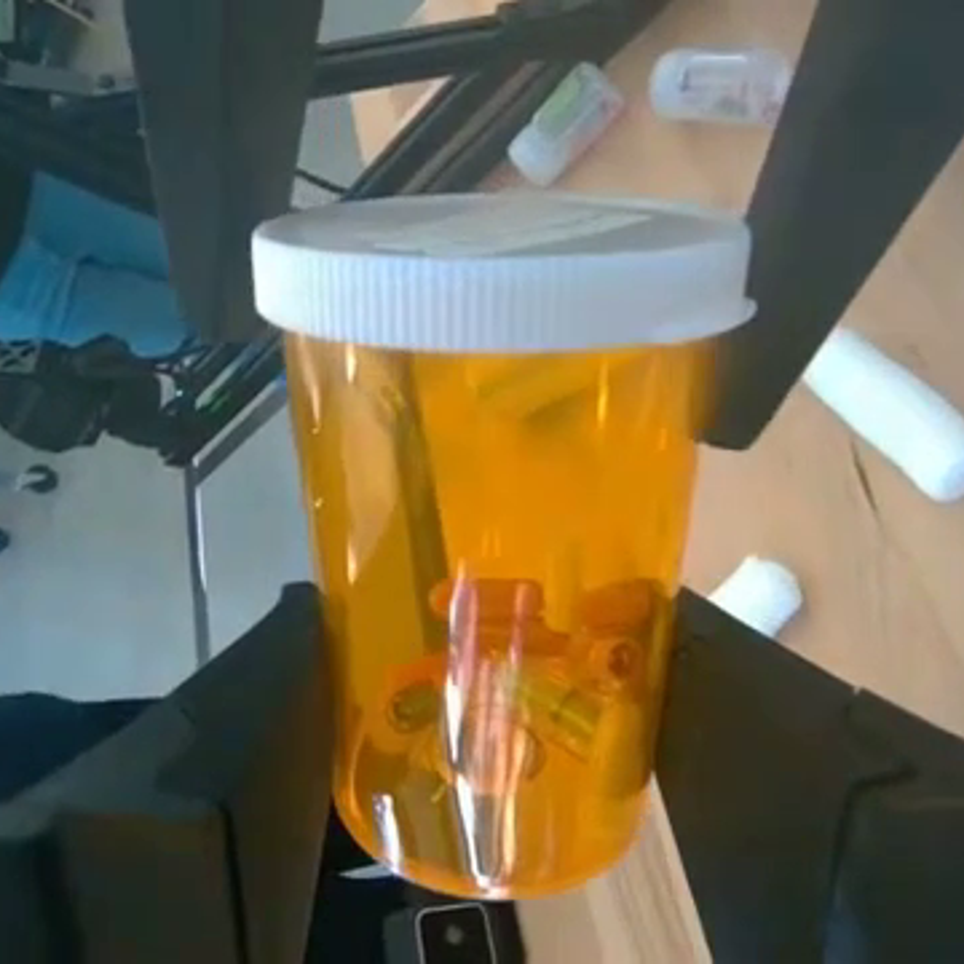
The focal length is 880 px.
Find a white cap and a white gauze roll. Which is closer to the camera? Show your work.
White cap: at (448, 271), depth ≈ 6.8 cm
White gauze roll: at (756, 593), depth ≈ 34.4 cm
Compare the depths: 6.8 < 34.4
Answer: white cap
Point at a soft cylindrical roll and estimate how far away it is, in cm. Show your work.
Position in the image: (871, 389)
Endpoints: (874, 445), (928, 385)
Span in pixels = √((928 - 874)² + (445 - 385)²) = 81 px
Actual span ≈ 2.8 cm
Depth = focal length × actual span / span in pixels = 880 × 2.8 / 81 = 30.4 cm
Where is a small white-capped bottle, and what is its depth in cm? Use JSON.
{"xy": [579, 111], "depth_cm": 47.3}
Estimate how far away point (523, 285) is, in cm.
6.7
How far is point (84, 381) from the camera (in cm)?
68.7
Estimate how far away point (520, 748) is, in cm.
8.9
